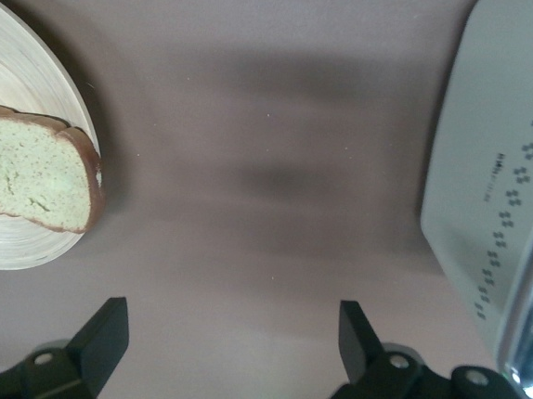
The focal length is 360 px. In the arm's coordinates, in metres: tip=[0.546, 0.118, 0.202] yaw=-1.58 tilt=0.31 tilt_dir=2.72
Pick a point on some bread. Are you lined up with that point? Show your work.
Bread: pixel (42, 164)
Going straight down, the gripper lands at: (273, 157)
Error right in the picture ≈ -0.213 m
Error up in the picture ≈ 0.001 m
Picture right, in the arm's axes = (cos(yaw), sin(yaw)) = (cos(-1.58), sin(-1.58)) = (-0.009, -1.000)
Picture up, in the arm's axes = (-sin(yaw), cos(yaw)) = (1.000, -0.009)
Move = error right × picture right + error up × picture up = -0.213 × (-0.009, -1.000) + 0.001 × (1.000, -0.009) = (0.003, 0.213) m
Target = tip + move = (0.546, 0.118) + (0.003, 0.213) = (0.549, 0.331) m
Distance to move = √(0.003² + 0.213²) = 0.213 m
Lined up (within 0.02 m)? 0.213 ≥ 0.02, so no
